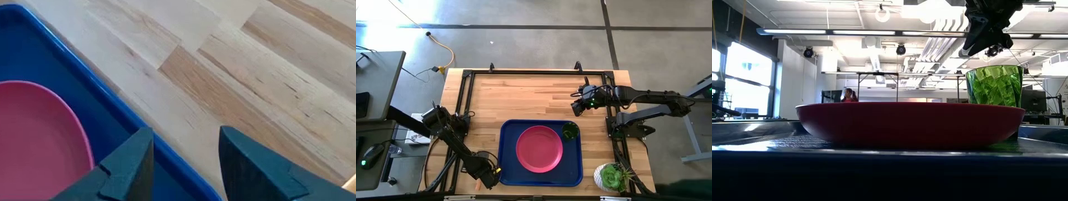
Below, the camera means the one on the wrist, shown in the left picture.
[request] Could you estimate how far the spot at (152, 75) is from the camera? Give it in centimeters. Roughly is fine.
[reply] Looks like 34 cm.
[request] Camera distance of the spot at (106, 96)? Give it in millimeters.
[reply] Roughly 333 mm.
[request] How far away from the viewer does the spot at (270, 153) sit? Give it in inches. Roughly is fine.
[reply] Around 3 in.
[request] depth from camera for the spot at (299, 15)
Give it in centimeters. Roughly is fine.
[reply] Estimated at 31 cm.
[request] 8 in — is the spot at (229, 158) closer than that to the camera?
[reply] yes
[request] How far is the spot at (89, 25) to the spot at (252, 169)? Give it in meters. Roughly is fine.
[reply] Best guess: 0.35 m.
